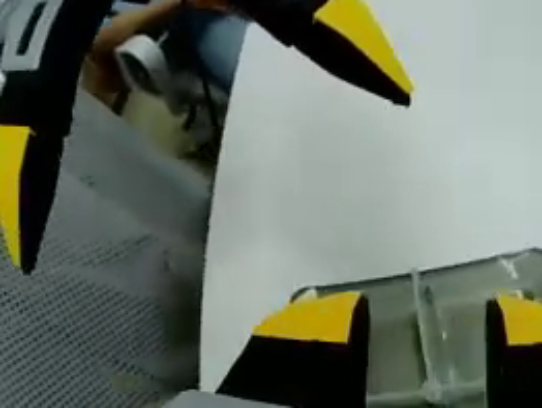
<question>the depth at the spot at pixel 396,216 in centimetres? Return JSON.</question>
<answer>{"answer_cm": 24.8}</answer>
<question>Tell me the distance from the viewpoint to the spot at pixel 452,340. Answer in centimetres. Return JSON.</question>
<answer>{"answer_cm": 19.9}</answer>
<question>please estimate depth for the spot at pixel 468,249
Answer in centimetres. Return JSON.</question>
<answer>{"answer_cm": 21.8}</answer>
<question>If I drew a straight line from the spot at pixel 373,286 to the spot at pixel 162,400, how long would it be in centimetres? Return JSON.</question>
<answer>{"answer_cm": 16.6}</answer>
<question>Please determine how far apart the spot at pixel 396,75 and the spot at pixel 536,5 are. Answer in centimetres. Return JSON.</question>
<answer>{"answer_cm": 24.1}</answer>
